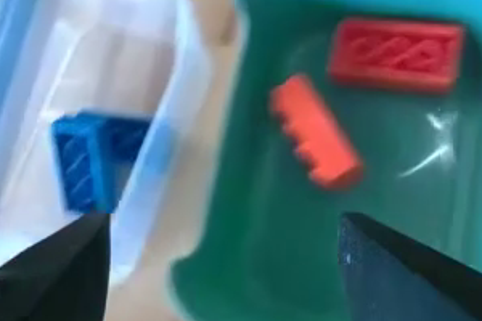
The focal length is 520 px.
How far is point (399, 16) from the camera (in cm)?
29.5
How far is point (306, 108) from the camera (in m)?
0.291
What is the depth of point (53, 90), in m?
0.399
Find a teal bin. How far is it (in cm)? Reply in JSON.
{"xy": [449, 148], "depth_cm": 28.5}
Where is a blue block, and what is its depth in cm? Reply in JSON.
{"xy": [81, 135], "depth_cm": 31.5}
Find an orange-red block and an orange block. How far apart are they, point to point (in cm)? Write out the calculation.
Orange-red block: at (399, 55), depth ≈ 29.3 cm
Orange block: at (323, 150), depth ≈ 28.1 cm
Difference in the image plane ≈ 7.1 cm
Depth difference = 29.3 - 28.1 = 1.2 cm
Straight-line distance = √(difference in the image plane² + depth difference²) = √(7.1² + 1.2²) = 7.2 cm
